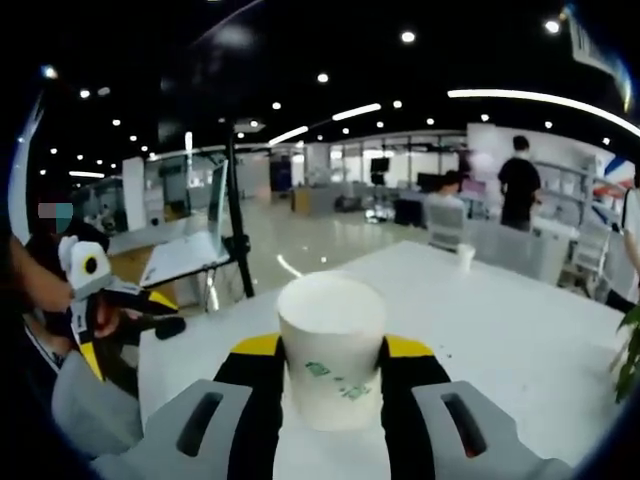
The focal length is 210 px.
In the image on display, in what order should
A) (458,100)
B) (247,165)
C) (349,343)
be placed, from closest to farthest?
(349,343) → (458,100) → (247,165)

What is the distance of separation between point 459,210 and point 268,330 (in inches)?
76.19

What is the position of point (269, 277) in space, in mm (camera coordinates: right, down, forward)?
(-750, 417, 2531)

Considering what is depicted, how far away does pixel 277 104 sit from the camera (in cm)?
353.9

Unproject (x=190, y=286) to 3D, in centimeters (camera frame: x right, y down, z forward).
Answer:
(-130.9, 40.1, 165.0)

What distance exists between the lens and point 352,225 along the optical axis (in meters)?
4.624

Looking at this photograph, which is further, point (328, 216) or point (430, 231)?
point (328, 216)

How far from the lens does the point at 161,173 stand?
14.240 ft

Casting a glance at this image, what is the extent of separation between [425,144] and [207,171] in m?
5.982

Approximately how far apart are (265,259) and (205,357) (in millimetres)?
2793

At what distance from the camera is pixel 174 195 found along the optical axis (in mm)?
4705

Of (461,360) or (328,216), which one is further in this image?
(328,216)

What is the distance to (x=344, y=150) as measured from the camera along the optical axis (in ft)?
17.281

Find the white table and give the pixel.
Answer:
(520,320)

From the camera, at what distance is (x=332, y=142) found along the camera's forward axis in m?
5.253

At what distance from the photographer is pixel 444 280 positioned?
0.650 m

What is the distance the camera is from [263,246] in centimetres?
352.6

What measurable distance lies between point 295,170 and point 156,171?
4.168 m
